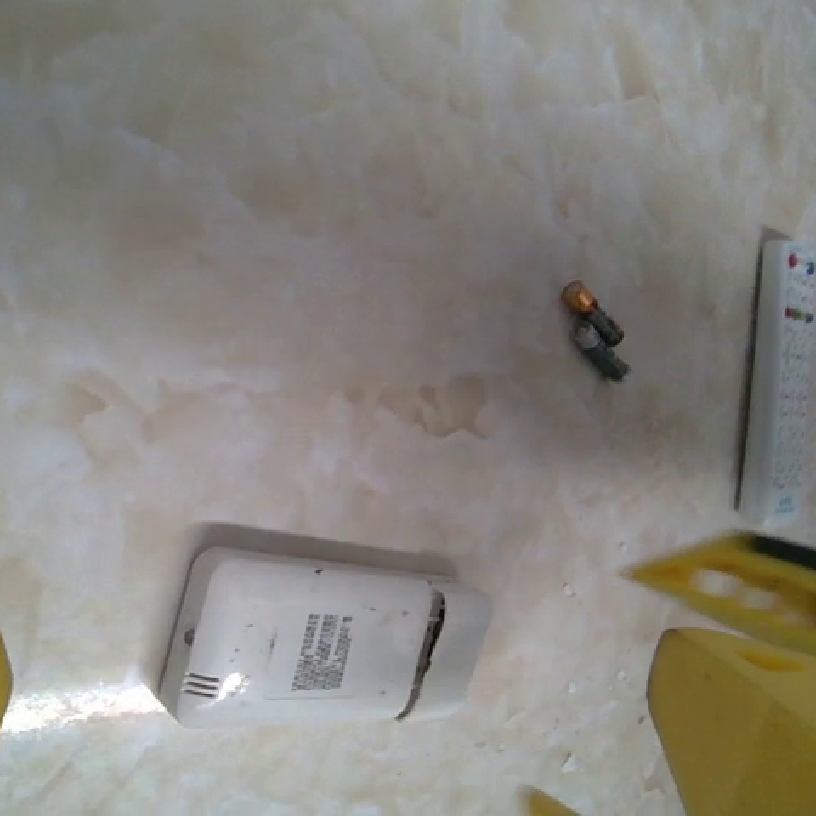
(1) A cursor meant for the batteries located at 594,332 was placed on the remote control located at 781,383 by mistake. Which direction, as seen in this photo, corrects it: right or left? Answer in JSON.
Solution: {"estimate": "left"}
(2) Scanning the photo from left to right, which object comes up first: the batteries located at 594,332 or the remote control located at 781,383? Answer in JSON.
Solution: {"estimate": "the batteries"}
